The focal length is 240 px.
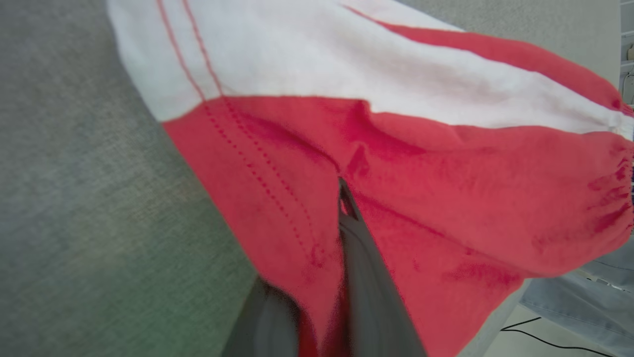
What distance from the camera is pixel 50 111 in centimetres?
6.5

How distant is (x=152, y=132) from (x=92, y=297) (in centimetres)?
5.6

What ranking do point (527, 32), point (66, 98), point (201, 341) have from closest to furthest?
point (66, 98)
point (201, 341)
point (527, 32)

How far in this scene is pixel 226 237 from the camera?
91 mm

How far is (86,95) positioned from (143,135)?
1.8cm

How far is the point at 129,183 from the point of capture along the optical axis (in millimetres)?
75

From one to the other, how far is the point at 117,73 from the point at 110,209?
4.2 cm

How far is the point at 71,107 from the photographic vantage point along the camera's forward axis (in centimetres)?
6.7

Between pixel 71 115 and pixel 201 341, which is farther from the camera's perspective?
pixel 201 341

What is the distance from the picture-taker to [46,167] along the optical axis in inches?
2.58

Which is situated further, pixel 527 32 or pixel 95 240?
pixel 527 32

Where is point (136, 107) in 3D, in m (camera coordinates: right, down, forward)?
(-0.056, -0.021, 0.074)

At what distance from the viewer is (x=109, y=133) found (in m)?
0.072

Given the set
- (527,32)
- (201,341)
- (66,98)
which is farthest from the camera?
(527,32)

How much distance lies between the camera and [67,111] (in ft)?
0.218

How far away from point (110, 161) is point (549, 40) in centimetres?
31.9

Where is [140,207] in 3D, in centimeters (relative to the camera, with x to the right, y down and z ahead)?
(-5.7, 1.1, 7.7)

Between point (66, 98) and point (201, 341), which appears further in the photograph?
point (201, 341)

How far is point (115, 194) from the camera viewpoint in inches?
2.91

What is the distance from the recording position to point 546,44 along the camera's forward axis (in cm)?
19.7

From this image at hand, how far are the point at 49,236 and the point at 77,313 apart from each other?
0.027 meters

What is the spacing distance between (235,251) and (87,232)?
4.6 cm

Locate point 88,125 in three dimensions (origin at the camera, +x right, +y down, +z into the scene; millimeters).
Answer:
(-68, -14, 69)
